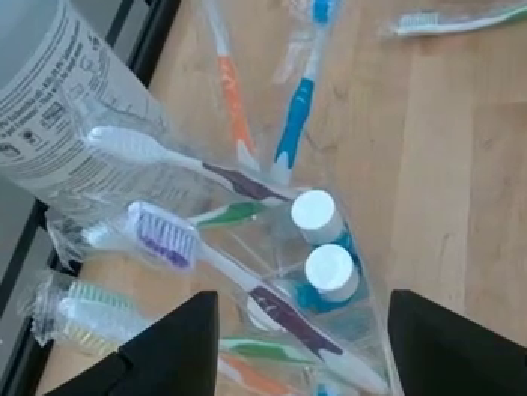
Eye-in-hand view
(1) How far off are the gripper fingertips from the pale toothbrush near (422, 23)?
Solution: 35 centimetres.
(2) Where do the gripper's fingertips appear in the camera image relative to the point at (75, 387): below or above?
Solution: Above.
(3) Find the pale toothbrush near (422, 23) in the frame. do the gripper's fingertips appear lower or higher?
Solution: Lower.
